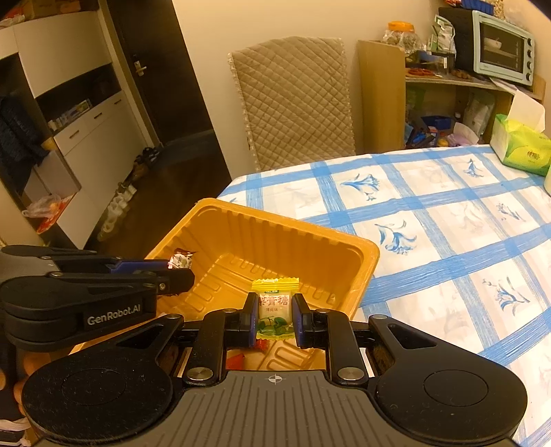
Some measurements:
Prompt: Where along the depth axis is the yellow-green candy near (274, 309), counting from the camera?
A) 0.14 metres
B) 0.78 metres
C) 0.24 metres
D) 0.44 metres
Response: A)

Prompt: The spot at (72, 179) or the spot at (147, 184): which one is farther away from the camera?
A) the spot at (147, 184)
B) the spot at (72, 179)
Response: A)

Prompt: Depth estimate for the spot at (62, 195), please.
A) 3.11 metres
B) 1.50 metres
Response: B)

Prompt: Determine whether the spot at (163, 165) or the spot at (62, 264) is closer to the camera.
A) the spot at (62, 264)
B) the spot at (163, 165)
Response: A)

